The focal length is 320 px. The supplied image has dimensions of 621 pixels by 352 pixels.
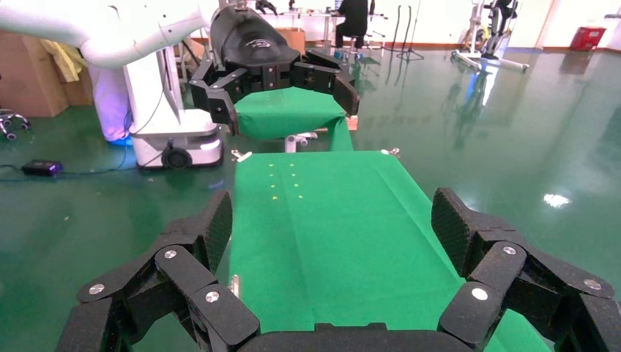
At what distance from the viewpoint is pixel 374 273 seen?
689mm

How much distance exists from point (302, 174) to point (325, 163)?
0.330 feet

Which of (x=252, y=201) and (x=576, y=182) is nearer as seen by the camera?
(x=252, y=201)

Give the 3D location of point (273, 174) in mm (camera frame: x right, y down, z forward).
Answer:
(-123, -15, 1007)

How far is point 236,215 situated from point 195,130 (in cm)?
110.0

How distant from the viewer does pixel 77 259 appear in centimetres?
127.8

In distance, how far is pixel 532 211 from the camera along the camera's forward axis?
167.0cm

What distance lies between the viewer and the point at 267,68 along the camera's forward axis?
11.11 inches

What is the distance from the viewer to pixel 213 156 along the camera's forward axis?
73.47 inches

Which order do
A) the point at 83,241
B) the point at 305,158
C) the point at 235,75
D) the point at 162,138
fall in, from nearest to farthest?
1. the point at 235,75
2. the point at 305,158
3. the point at 83,241
4. the point at 162,138

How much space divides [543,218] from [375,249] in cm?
135.2

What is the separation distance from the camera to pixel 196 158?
6.067 ft

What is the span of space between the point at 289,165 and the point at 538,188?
1601mm

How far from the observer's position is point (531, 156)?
2.141 meters

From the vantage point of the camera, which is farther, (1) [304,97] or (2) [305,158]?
(1) [304,97]

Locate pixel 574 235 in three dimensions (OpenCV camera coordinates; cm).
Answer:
(126.4, 26.8, 152.7)

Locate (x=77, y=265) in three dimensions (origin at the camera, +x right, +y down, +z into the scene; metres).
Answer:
(-0.930, 0.341, 1.250)

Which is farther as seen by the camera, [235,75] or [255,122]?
[255,122]

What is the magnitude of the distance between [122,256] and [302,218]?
0.908 meters

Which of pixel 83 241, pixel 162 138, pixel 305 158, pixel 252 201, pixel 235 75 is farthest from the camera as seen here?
pixel 162 138

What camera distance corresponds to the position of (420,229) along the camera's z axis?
806 millimetres

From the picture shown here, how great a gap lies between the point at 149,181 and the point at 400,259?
1509mm

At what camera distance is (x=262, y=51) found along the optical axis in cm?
28.6
